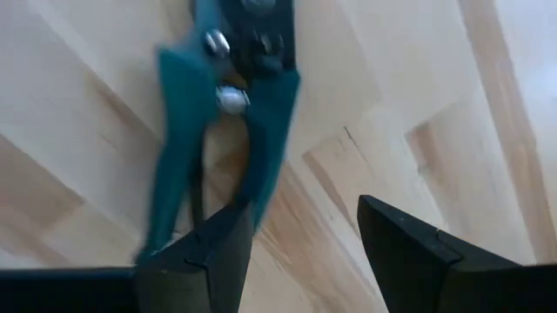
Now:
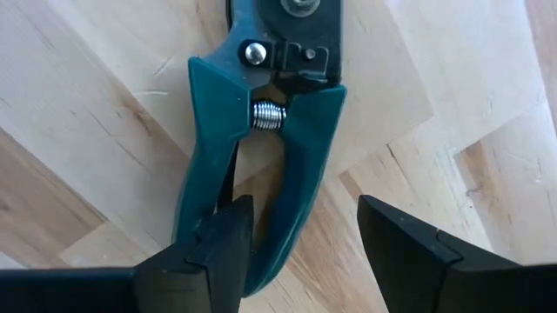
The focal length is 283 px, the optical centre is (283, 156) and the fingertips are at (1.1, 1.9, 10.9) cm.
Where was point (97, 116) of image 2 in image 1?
[72, 103]
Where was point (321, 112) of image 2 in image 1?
[279, 96]
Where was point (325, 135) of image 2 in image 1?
[285, 118]
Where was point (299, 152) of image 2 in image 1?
[262, 133]
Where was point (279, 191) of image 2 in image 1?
[246, 170]
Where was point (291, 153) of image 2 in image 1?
[255, 136]
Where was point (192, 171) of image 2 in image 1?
[164, 155]
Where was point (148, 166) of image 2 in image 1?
[121, 149]
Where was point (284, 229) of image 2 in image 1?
[253, 207]
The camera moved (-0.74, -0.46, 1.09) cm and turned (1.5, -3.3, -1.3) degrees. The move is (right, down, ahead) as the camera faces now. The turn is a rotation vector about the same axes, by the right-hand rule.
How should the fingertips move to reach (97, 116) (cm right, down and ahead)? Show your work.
In image 1: (72, 103)
Lens distortion: small
Without the rotation = (72, 103) rotated by (-1.5, 3.3, 1.3) degrees = (98, 108)
Parallax in y = 108 - 116 = -8 px, too small to triangulate
Depth by eye ≈ 9.6 cm
Right of the camera = (x - centre x) · depth / focal length = (97 - 283) · 9.6 / 283 = -6.3 cm
Down from the camera = (y - centre y) · depth / focal length = (116 - 156) · 9.6 / 283 = -1.4 cm
Offset = (right, down, depth) - fingertips = (-6.3, -1.4, 9.6) - (1.1, 1.9, 10.9) = (-7.4, -3.3, -1.3) cm
Is that point where the fingertips would close? no
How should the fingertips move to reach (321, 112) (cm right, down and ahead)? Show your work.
In image 1: (279, 96)
Lens distortion: small
Without the rotation = (279, 96) rotated by (-1.5, 3.3, 1.3) degrees = (297, 104)
Parallax in x = 297 - 321 = -24 px
Pixels from centre = 297 - 283 = 14 px
Depth = (focal length · move right - pixels from centre · move ahead) / parallax = (283 · (-0.74) - 14 · 1.09) / (-24) = (-209.42 - 15.26) / (-24) = -224.68 / (-24) = 9.4 cm
Right of the camera = (x - centre x) · depth / focal length = (321 - 283) · 9.4 / 283 = 1.3 cm
Down from the camera = (y - centre y) · depth / focal length = (112 - 156) · 9.4 / 283 = -1.5 cm
Offset = (right, down, depth) - fingertips = (1.3, -1.5, 9.4) - (1.1, 1.9, 10.9) = (0.2, -3.4, -1.5) cm
Is that point where the fingertips would close? no
